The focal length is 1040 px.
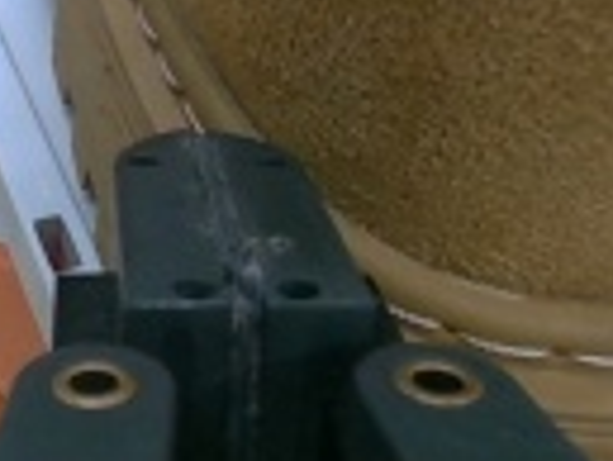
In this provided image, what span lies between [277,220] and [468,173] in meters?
0.035

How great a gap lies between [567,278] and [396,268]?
2.0cm

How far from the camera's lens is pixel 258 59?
117 mm

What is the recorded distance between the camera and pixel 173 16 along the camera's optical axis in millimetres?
133

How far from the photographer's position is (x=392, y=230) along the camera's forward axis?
0.398 feet

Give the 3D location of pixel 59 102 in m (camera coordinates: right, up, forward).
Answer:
(-0.041, 0.021, 0.167)

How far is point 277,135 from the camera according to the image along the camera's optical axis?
120mm

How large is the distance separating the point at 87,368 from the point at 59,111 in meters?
0.102

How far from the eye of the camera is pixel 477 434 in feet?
0.230

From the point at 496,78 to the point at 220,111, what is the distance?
3.7cm

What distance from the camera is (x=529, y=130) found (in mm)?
115

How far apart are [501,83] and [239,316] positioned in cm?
4.6

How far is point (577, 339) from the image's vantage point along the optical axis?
12.9cm

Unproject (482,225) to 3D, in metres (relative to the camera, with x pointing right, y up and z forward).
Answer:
(0.019, 0.001, 0.124)

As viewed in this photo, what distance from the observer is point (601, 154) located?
11.6cm

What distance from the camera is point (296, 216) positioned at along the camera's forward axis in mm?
94

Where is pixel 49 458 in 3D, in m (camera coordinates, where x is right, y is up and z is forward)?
(-0.016, -0.014, 0.063)
